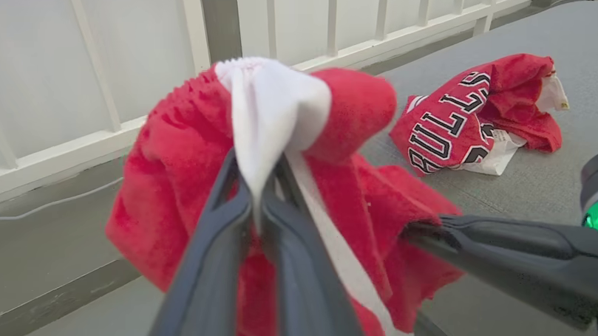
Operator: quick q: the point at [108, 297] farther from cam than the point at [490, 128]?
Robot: yes
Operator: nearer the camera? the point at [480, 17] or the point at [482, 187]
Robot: The point at [482, 187] is nearer.
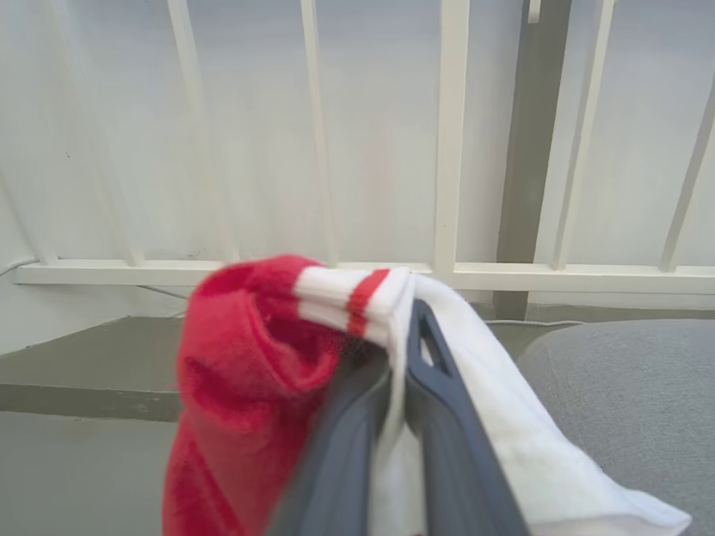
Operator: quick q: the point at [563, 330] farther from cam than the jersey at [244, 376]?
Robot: yes
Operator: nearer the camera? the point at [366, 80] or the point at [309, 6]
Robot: The point at [309, 6] is nearer.
